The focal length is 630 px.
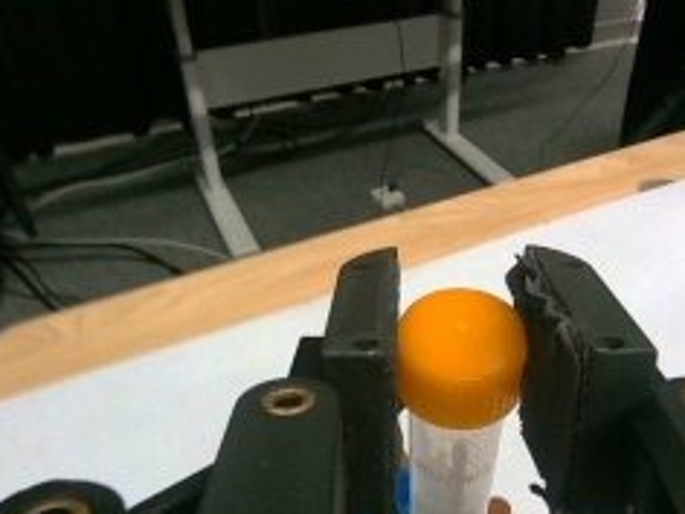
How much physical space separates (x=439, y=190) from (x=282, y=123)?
2.284ft

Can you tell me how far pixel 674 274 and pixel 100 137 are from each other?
1997mm

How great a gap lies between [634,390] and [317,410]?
0.120ft

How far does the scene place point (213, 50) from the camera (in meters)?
1.658

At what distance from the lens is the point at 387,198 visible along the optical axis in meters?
1.718

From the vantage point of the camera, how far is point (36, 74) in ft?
6.363

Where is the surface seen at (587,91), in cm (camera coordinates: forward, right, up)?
(227.8, 90.7, 61.2)

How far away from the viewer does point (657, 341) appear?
0.368 metres

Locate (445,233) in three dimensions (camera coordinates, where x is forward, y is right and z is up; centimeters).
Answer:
(51.5, 8.5, 1.9)

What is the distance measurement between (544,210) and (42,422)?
403mm

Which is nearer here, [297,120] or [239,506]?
[239,506]

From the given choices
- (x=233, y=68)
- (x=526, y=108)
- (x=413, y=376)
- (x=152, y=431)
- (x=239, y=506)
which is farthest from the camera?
(x=526, y=108)

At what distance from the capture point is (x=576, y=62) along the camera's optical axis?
2.557 meters

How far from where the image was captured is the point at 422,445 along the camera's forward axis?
0.099 m

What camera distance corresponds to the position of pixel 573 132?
2003 mm

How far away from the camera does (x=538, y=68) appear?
2.518 metres

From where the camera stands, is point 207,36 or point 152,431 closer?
point 152,431

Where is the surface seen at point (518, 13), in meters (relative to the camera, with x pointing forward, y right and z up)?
(2.365, 0.666, 0.921)

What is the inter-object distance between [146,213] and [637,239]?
4.993 feet

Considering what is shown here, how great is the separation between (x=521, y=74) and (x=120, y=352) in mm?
2348

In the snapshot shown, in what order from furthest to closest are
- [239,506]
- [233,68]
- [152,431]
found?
[233,68]
[152,431]
[239,506]

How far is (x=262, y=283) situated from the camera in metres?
0.478
